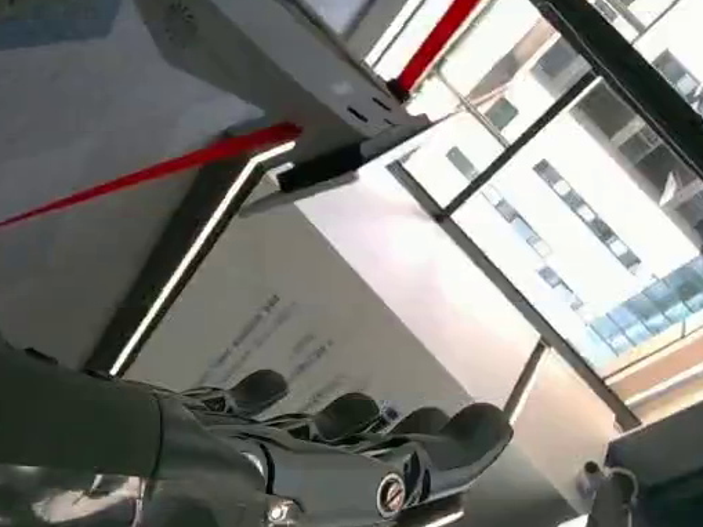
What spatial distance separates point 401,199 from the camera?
154.18 inches

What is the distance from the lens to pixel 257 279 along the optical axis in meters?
3.553

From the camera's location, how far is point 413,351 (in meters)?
3.171

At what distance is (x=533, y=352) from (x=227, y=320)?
1.922 meters

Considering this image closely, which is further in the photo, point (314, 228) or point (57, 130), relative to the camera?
point (314, 228)

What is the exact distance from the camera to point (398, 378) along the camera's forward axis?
3277 millimetres

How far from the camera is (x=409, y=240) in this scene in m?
3.659

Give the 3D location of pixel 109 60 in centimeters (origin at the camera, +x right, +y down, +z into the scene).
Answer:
(-82.0, -69.2, 202.4)

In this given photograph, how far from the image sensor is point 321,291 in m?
3.349

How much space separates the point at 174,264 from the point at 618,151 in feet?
9.101

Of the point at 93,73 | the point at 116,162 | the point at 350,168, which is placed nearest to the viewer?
the point at 350,168

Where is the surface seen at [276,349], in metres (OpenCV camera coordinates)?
(-0.458, 0.531, 3.665)

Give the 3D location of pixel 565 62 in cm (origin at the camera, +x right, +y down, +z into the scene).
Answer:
(121.6, -114.3, 340.6)

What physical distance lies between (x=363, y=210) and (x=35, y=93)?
2.047 metres

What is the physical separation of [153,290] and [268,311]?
96.6 cm

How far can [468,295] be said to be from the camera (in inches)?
143.52

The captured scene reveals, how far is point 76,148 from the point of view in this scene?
7.478 ft

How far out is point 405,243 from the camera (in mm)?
3619

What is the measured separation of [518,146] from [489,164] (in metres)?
0.227

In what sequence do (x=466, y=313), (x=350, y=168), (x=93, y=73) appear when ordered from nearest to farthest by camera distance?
1. (x=350, y=168)
2. (x=93, y=73)
3. (x=466, y=313)

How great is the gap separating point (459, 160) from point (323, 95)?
283.9 cm

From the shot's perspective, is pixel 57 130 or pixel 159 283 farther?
pixel 159 283

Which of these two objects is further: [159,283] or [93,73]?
[159,283]
